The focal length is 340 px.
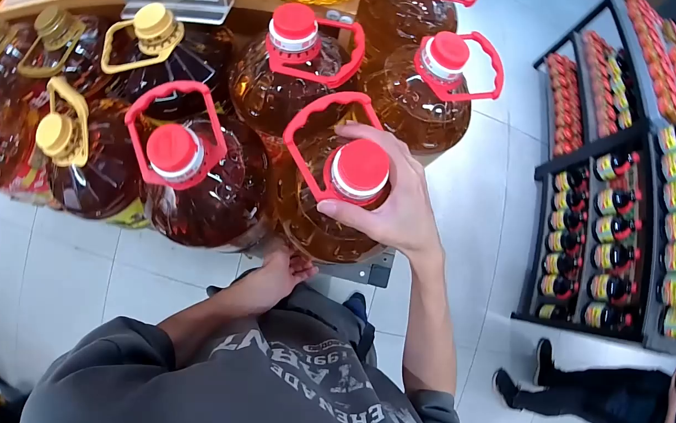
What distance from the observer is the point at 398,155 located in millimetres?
297

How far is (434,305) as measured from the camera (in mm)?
344

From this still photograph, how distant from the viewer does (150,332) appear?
0.333 m

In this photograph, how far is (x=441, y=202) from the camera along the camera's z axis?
5.050 ft

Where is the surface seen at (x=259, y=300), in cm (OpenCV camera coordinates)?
(-10.3, 11.8, 43.2)

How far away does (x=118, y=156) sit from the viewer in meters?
0.356

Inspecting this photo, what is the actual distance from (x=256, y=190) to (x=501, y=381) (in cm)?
171.0

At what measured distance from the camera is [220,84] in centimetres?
42.8

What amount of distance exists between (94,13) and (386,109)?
0.454 m

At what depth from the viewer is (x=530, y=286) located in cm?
152.2

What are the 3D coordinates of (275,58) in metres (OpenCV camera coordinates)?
(-0.059, -0.160, 0.322)

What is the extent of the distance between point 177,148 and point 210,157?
1.83 inches

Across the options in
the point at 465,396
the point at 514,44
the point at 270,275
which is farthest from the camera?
the point at 514,44

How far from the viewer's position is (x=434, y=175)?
153.7cm

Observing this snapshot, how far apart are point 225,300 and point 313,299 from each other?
184 mm

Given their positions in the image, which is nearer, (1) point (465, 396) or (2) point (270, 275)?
(2) point (270, 275)

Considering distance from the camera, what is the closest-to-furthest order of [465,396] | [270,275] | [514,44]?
[270,275] → [465,396] → [514,44]

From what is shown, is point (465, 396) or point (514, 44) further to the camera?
point (514, 44)

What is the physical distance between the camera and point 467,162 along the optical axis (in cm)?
162.1

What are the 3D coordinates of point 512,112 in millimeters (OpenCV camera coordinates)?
(1056, -596, 1772)

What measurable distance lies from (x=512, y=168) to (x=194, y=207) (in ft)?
5.766

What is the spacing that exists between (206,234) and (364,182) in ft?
0.725
